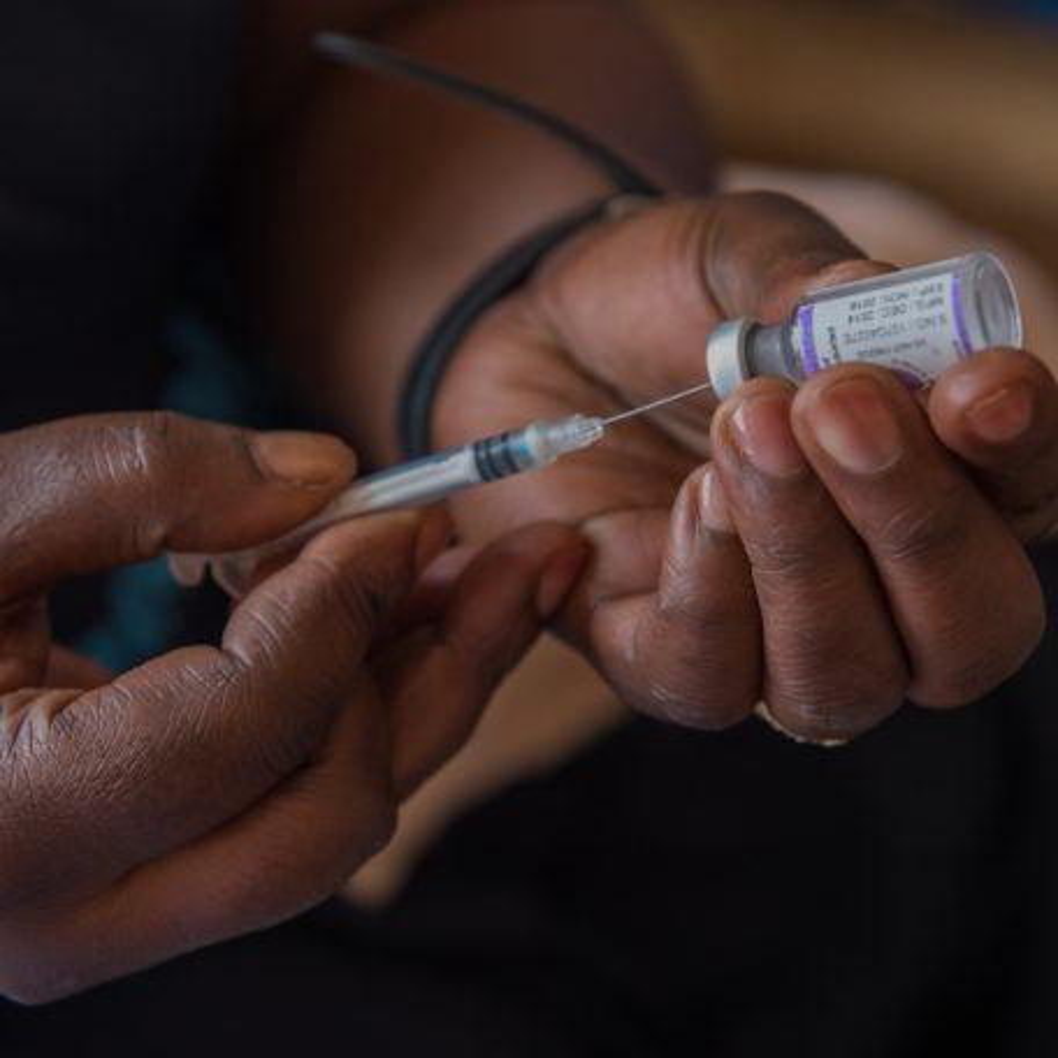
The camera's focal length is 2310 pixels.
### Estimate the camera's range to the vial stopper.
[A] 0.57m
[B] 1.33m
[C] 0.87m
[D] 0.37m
D

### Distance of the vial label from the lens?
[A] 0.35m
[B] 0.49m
A

